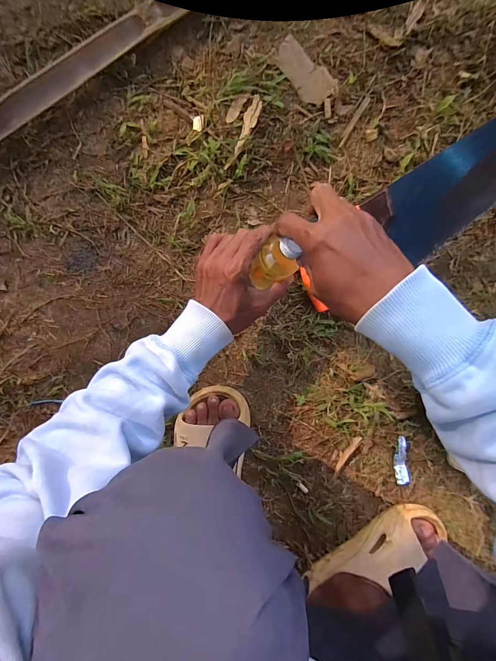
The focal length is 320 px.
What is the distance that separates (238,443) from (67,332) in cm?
34.3

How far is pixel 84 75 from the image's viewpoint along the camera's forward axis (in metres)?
0.43

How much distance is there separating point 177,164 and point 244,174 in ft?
0.33

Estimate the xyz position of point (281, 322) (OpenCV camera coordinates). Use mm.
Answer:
(53, -13, 500)

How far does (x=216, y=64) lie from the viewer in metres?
0.44

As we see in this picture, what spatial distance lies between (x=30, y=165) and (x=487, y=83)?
67.9 centimetres

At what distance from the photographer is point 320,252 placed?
0.25 meters

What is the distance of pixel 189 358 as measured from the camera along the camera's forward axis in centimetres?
34.5

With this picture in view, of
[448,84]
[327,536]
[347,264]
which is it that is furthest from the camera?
[327,536]

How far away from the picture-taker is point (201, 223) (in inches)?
18.98

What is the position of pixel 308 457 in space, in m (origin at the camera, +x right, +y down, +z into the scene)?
(0.100, 0.210, 0.521)

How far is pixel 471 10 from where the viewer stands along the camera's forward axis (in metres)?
0.45

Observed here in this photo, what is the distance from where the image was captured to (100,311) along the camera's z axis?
48.4 cm

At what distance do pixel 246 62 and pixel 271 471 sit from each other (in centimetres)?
61.5

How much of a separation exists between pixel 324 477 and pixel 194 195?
0.50m

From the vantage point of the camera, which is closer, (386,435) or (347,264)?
(347,264)

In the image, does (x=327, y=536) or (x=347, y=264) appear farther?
(x=327, y=536)

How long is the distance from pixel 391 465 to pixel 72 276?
0.59 m

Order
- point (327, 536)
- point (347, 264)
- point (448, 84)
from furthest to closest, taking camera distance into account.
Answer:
point (327, 536) > point (448, 84) > point (347, 264)

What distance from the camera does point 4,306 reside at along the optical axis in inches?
19.20

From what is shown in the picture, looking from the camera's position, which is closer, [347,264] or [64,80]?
[347,264]

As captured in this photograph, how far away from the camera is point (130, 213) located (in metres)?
0.47

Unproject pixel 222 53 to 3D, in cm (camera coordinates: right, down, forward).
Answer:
(-3.5, -38.7, 44.1)
